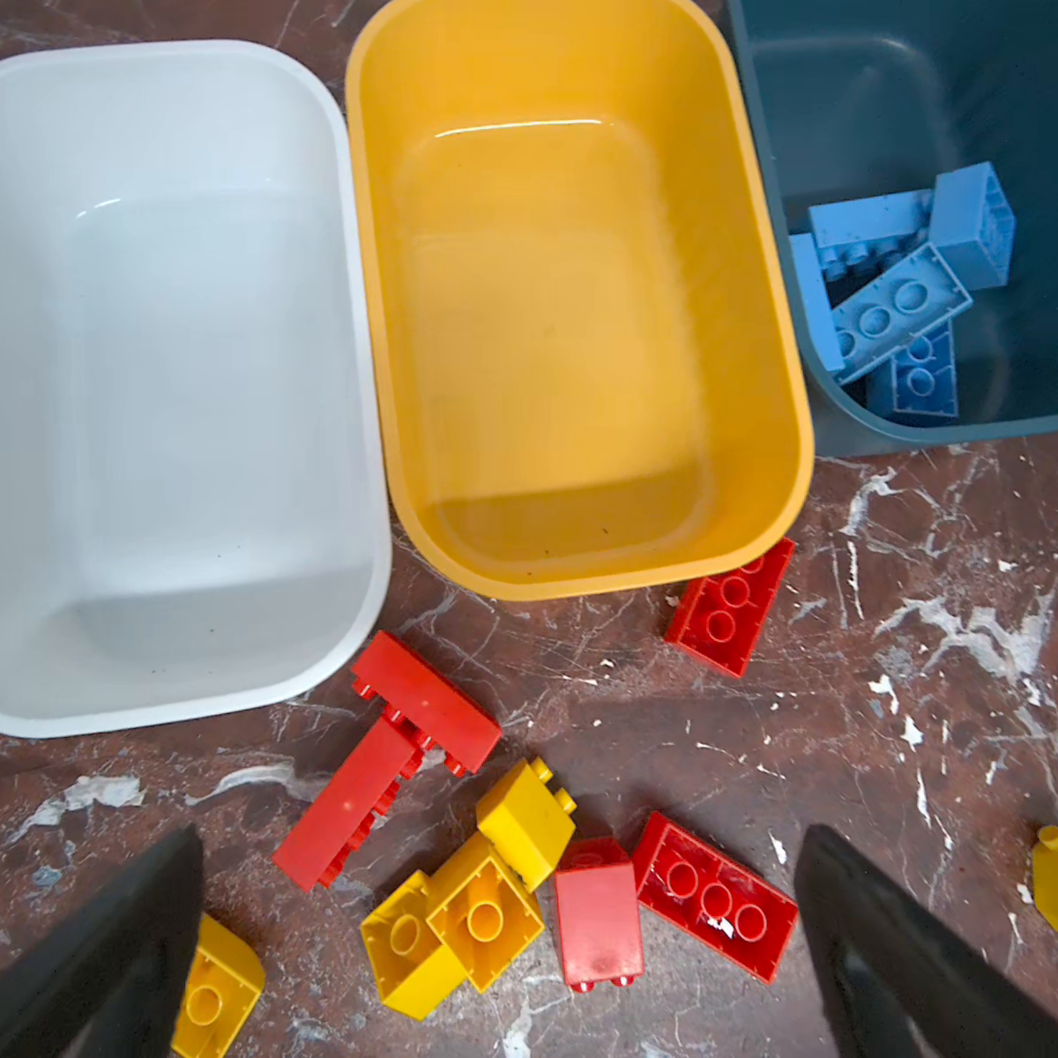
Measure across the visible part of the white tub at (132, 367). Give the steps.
True size ~ 24.7 cm
Edge pixels: (91, 48), (162, 723)
Size in the image = sqrt((162 - 91)**2 + (723 - 48)**2) = 679 px
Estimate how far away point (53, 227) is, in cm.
27.8
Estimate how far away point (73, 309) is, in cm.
28.2
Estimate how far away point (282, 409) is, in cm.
28.1
